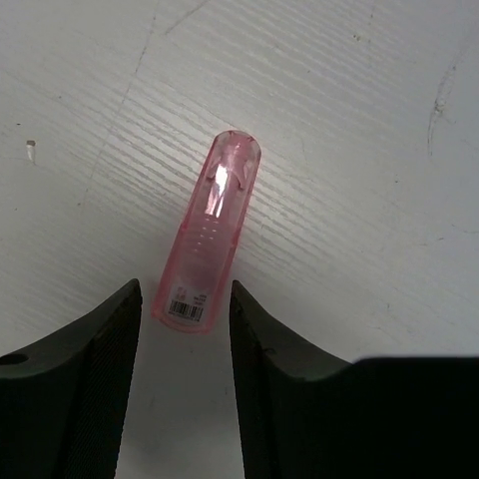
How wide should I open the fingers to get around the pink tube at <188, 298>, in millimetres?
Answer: approx. 25 millimetres
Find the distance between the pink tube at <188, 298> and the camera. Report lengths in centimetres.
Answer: approx. 17 centimetres
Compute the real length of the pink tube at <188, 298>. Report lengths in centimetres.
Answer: approx. 9 centimetres
